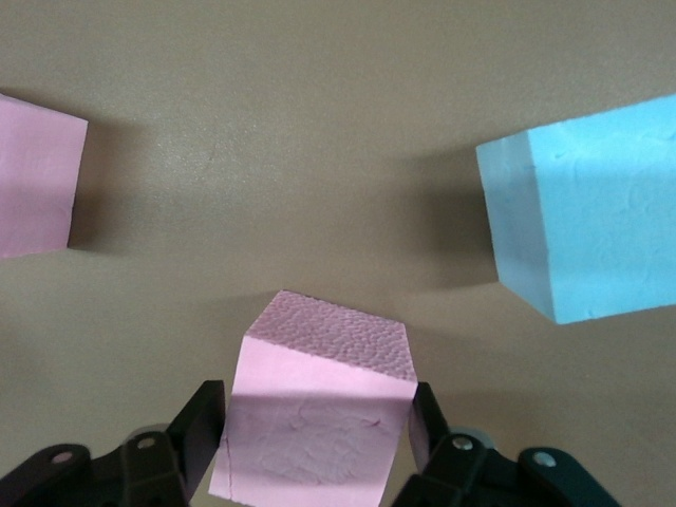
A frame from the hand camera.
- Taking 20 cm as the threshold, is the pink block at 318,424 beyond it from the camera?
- no
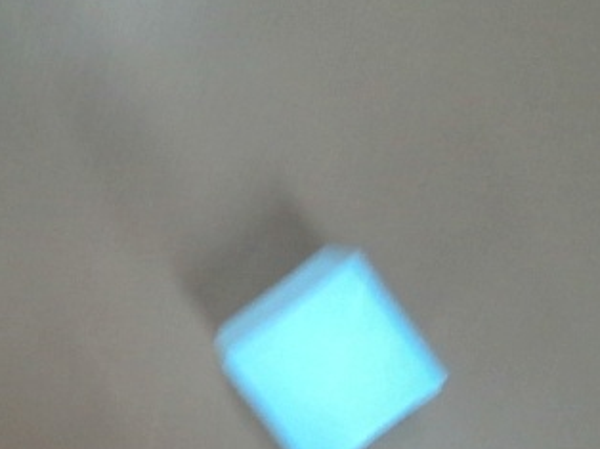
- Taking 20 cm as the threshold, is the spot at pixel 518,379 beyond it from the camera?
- yes
